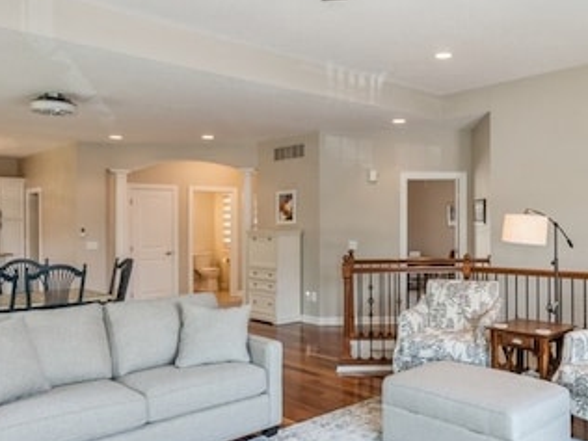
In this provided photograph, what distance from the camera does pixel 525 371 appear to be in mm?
4233

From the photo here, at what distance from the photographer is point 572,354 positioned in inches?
135

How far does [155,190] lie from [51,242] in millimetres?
1809

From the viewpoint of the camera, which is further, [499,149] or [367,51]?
[499,149]

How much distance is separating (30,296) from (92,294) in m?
0.58

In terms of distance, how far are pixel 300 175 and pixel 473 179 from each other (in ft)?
7.98

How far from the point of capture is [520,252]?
5797 mm

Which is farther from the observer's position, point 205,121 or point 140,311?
point 205,121

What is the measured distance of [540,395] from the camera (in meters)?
2.90

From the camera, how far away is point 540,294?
18.2 ft

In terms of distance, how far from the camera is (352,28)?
4565mm

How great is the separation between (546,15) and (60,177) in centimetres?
790

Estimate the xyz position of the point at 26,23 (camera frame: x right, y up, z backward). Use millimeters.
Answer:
(-1713, 1294, -4154)

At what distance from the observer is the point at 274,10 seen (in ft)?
14.1

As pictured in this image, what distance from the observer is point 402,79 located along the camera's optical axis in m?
6.01

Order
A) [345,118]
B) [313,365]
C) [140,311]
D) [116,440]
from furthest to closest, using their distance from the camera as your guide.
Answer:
[345,118], [313,365], [140,311], [116,440]

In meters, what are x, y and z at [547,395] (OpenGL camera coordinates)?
(1.44, -0.99, -2.92)

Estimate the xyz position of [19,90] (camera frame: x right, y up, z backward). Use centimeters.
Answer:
(-252, 122, -592)

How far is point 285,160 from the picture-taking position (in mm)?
8339

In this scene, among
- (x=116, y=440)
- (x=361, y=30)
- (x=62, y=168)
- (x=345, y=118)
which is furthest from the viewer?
(x=62, y=168)

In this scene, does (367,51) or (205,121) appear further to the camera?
(205,121)

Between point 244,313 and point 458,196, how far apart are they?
4551mm

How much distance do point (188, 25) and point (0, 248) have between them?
764 centimetres
